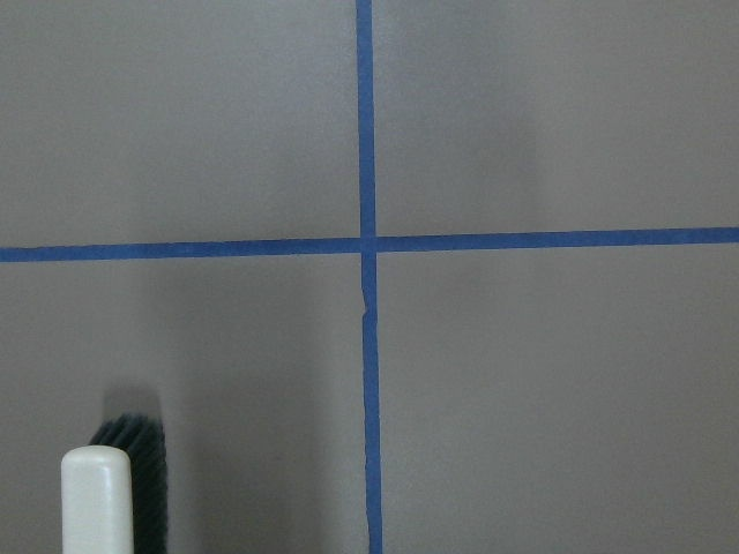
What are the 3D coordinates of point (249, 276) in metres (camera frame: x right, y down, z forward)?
(-0.079, 0.001, 0.350)

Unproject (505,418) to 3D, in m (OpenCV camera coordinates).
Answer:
(0.087, 0.093, 0.345)

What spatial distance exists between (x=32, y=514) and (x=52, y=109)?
27.2 cm

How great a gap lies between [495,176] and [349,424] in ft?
0.613

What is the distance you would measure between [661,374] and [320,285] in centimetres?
22.6

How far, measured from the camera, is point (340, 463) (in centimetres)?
34.9

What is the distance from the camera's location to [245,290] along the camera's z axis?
1.149 feet

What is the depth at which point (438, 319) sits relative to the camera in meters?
0.346

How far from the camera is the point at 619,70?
1.116ft

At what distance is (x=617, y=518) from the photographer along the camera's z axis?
1.125 ft

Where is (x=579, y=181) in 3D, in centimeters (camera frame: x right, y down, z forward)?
(13.3, -6.0, 34.2)

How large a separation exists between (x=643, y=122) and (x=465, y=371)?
19.5 centimetres

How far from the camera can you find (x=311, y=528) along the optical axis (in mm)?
350

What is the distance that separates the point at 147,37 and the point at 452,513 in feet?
1.212

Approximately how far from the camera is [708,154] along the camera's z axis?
33.9 cm

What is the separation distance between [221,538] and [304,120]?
280 mm

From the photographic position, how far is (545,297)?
0.343 m

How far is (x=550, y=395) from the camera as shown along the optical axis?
0.344m
